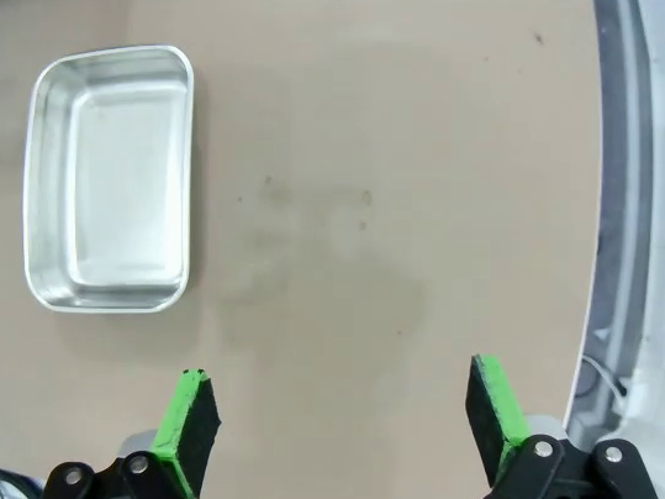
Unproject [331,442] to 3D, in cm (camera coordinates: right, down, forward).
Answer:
(-0.1, 16.3, 35.6)

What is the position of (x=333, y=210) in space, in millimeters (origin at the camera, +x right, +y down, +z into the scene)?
(1, -30, 345)

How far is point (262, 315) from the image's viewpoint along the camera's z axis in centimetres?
34.3

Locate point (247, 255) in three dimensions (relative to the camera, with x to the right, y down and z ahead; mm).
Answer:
(-65, 4, 339)

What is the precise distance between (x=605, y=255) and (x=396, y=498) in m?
1.34

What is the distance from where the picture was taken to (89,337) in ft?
1.08

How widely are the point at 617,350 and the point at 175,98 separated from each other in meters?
1.62

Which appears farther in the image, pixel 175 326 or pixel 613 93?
pixel 613 93

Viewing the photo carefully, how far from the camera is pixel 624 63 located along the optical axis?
1.34 m

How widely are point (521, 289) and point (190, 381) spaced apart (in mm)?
320

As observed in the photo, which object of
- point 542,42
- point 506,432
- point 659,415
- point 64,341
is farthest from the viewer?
point 659,415

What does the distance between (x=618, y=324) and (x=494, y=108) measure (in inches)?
54.82

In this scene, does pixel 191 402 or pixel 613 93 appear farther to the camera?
pixel 613 93

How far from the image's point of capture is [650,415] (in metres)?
1.23

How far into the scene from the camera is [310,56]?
0.34 meters

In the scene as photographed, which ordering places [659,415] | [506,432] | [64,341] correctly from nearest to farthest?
[506,432], [64,341], [659,415]

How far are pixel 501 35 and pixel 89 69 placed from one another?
0.35 m

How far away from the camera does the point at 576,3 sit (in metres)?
0.36

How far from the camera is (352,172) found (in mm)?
345

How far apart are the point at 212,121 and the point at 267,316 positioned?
0.518 feet

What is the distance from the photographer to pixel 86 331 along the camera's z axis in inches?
12.91

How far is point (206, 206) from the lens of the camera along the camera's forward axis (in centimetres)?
33.4

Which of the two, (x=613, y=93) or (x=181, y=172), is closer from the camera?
(x=181, y=172)
